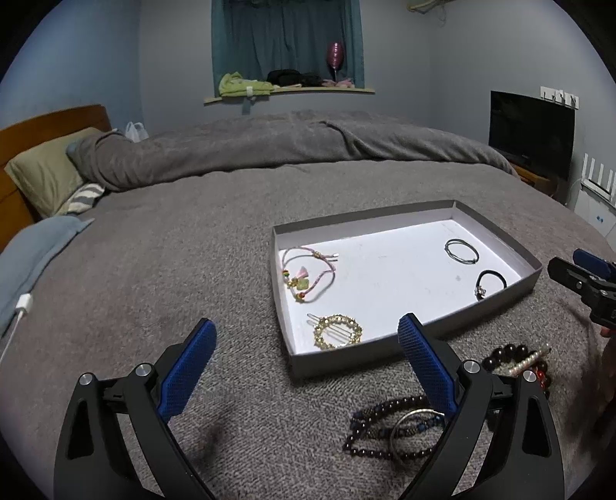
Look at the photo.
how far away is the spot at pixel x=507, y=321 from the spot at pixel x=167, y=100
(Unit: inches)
About 101.3 in
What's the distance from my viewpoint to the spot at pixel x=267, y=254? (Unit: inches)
About 12.0 in
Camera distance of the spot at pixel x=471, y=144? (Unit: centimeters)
About 68.8 cm
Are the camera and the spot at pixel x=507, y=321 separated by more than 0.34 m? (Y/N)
N
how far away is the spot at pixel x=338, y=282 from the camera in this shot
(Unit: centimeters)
About 24.8 cm
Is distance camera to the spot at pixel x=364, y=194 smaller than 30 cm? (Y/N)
N
